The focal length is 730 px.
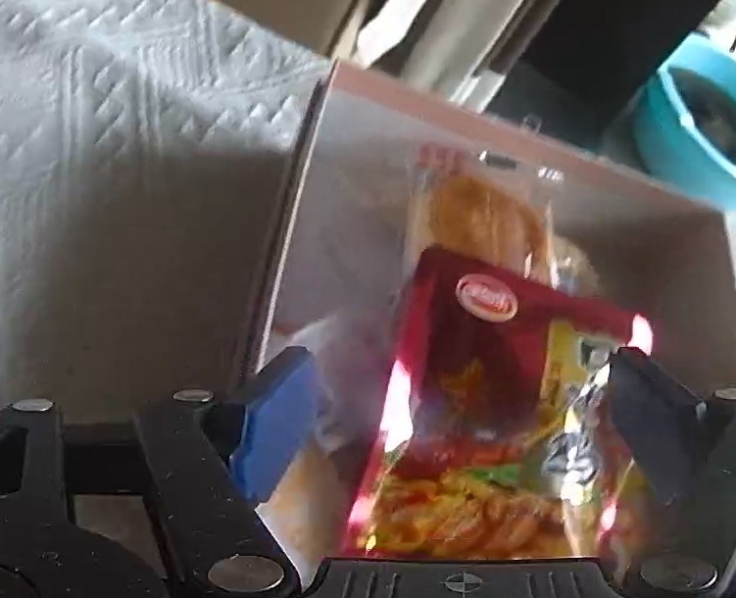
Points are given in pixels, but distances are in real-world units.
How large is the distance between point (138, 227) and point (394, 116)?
0.114 meters

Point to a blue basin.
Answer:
(724, 135)

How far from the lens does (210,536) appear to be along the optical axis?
0.241 feet

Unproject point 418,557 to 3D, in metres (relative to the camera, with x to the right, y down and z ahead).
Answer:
(0.015, 0.087, 0.234)

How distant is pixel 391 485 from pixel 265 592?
177 millimetres

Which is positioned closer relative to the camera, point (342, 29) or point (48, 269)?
point (48, 269)

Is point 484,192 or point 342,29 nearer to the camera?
point 484,192

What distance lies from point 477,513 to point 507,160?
0.145m

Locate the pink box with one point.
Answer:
(694, 312)

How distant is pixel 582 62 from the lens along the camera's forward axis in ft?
3.643

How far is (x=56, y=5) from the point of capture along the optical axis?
31.7cm

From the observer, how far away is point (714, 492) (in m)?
0.074

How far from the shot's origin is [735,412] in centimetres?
9.2

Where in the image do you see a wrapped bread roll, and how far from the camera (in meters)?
(478, 212), 0.277 meters

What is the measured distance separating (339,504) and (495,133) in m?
0.158

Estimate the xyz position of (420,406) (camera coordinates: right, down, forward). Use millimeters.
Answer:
(17, 36, 243)

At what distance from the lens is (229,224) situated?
304mm

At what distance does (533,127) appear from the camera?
3.951 ft

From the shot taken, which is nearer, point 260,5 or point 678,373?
point 678,373

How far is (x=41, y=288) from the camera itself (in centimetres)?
26.3
